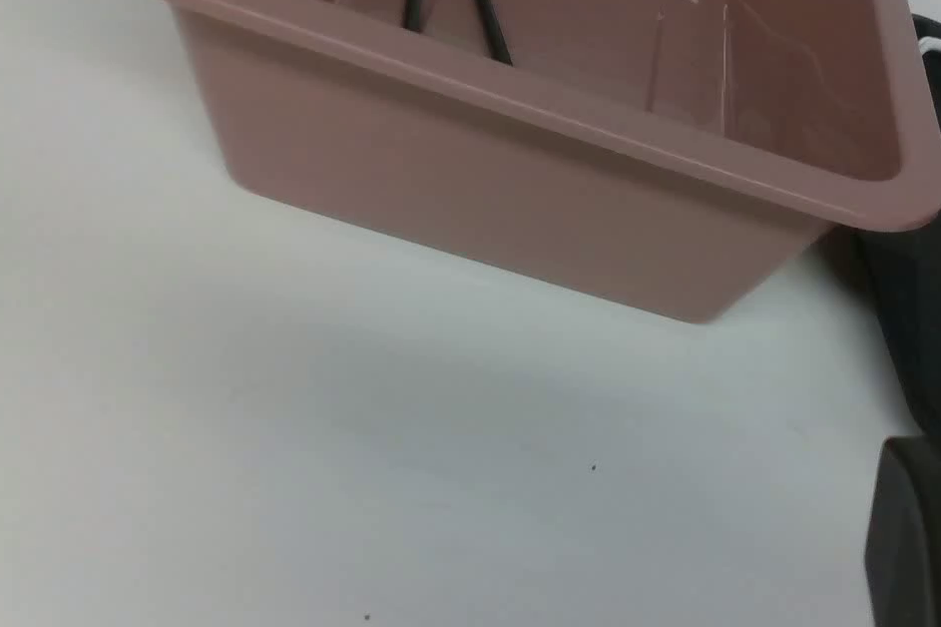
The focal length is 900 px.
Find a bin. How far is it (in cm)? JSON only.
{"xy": [505, 178], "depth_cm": 24.1}
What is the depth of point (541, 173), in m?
0.24
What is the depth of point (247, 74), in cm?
22.4
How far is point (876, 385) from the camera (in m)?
0.30
